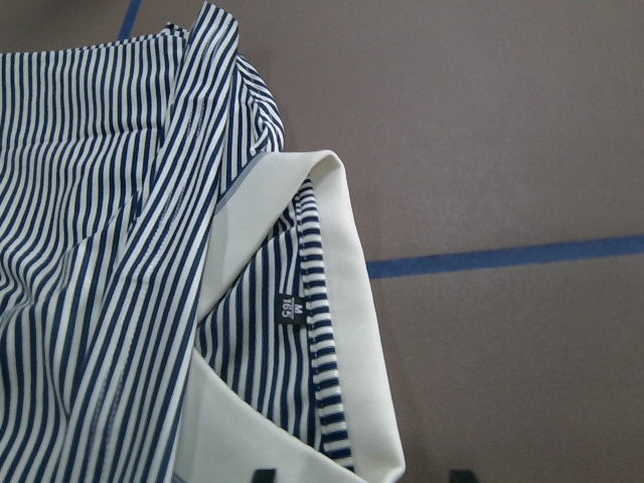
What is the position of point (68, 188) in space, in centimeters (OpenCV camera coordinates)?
(-16.3, -3.3, 29.7)

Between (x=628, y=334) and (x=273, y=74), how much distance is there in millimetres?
293

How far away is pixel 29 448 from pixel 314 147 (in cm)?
23.9

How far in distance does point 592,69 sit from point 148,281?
0.350m

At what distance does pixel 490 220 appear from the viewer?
29.3 cm

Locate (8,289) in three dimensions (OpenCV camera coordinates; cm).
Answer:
(-18.2, 2.8, 26.8)

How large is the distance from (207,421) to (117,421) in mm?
45

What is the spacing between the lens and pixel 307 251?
0.264 m

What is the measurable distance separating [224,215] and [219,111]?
7.5 cm

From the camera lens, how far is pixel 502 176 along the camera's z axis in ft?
1.010

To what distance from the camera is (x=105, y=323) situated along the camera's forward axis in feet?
0.807

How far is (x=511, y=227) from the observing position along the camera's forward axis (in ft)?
0.951

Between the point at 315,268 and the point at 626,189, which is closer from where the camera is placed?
the point at 315,268

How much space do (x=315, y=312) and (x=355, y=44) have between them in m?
0.232

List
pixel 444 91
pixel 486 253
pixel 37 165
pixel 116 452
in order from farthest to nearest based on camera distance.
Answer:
pixel 444 91
pixel 37 165
pixel 486 253
pixel 116 452

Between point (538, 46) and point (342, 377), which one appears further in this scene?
point (538, 46)

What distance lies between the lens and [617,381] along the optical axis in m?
0.245

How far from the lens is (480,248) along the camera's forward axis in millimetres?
284

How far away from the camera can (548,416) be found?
0.782 feet

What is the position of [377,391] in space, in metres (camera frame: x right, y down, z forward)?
(0.027, 0.076, 0.233)

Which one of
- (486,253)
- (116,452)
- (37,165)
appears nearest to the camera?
(116,452)

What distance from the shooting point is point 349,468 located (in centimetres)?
22.1
